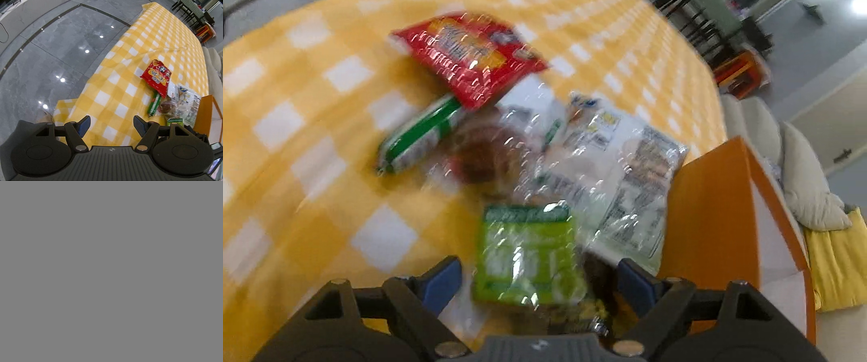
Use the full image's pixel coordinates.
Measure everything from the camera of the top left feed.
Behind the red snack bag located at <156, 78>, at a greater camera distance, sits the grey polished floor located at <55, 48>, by 39 cm.
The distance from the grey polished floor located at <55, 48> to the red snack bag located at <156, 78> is 74 cm.
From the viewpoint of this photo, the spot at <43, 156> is 4 cm away.
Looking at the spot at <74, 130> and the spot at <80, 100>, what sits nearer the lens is the spot at <74, 130>.
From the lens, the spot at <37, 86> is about 56 cm away.
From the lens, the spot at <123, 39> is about 31 cm away.
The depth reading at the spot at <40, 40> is 64 cm.
